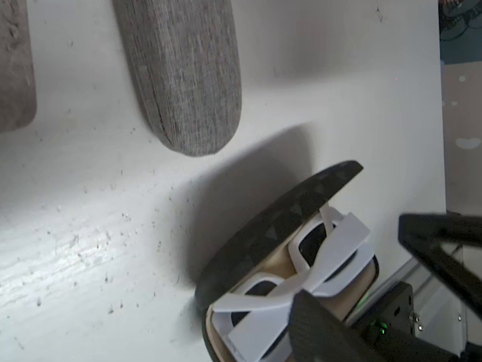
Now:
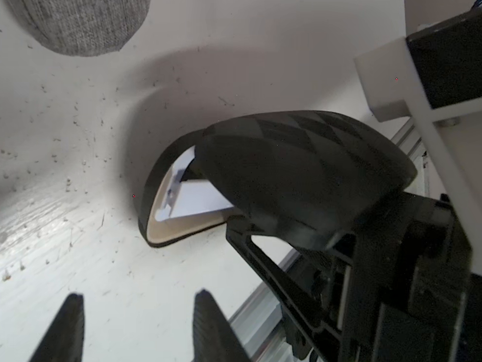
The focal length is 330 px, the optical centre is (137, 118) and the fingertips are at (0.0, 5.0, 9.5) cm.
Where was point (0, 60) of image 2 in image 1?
[131, 149]
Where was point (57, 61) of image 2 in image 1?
[165, 153]
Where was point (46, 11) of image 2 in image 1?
[178, 128]
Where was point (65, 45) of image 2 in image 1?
[184, 150]
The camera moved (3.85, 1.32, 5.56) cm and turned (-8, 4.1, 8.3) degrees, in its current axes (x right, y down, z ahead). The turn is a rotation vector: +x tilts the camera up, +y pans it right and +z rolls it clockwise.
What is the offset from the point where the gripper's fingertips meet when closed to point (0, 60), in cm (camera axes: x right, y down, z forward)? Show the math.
Match in image 1: (131, 149)
Lens distortion: small
Without the rotation = (131, 149) rotated by (8, -4.1, -8.3) degrees = (109, 105)
Parallax in x = 109 − 0 = 109 px
Pixels from centre = 109 − 137 = -28 px
Depth = (focal length × move right − pixels from centre × move ahead) / parallax = (330 × 3.85 − (-28) × 5.56) / 109 = (1270.5 − (-155.68)) / 109 = 1426.18 / 109 = 13.1 cm
Right of the camera = (x − centre x) × depth / focal length = (0 − 137) × 13.1 / 330 = -5.4 cm
Down from the camera = (y − centre y) × depth / focal length = (60 − 118) × 13.1 / 330 = -2.3 cm
Offset = (right, down, depth) − fingertips = (-5.4, -2.3, 13.1) − (0.0, 5.0, 9.5) = (-5.4, -7.3, 3.6) cm
Would closing now pinch that exact spot? no
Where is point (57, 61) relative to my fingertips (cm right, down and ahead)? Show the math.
Match in image 1: (165, 153)
Lens distortion: small
Without the rotation = (165, 153) rotated by (8, -4.1, -8.3) degrees = (143, 104)
Parallax in x = 143 − 57 = 86 px
Pixels from centre = 143 − 137 = 6 px
Depth = (focal length × move right − pixels from centre × move ahead) / parallax = (330 × 3.85 − 6 × 5.56) / 86 = (1270.5 − 33.36) / 86 = 1237.14 / 86 = 14.4 cm
Right of the camera ≈ -3.5 cm
Down from the camera ≈ -2.3 cm
Offset = (right, down, depth) − fingertips = (-3.5, -2.3, 14.4) − (0.0, 5.0, 9.5) = (-3.5, -7.3, 4.9) cm
Would closing now pinch that exact spot? no
